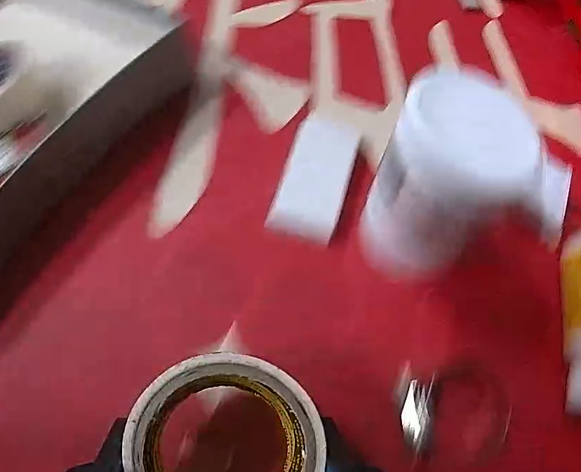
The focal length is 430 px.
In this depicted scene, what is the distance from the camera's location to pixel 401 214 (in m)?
0.118

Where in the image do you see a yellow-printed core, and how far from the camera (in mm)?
[226,461], 123 mm

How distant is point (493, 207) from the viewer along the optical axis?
0.312 feet

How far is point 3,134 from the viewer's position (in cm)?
15.8

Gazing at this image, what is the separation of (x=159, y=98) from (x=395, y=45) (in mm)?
119

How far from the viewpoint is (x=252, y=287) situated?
147 millimetres

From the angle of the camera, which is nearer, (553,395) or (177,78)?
(553,395)

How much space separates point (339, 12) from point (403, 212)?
151mm

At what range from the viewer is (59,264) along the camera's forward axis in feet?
0.484

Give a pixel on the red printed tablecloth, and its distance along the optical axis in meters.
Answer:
[79, 292], 0.143 meters

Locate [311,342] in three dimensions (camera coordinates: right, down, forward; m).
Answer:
(0.007, 0.035, 0.141)

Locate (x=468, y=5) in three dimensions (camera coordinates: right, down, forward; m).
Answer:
(0.112, -0.145, 0.224)

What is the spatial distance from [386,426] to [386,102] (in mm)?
134

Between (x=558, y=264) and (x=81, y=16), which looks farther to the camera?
(x=81, y=16)

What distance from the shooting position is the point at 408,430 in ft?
0.426

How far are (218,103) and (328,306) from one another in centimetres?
9.9

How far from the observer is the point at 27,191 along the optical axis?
13.4 cm

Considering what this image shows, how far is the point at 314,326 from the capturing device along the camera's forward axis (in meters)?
0.143

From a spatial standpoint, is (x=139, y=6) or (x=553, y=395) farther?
(x=139, y=6)
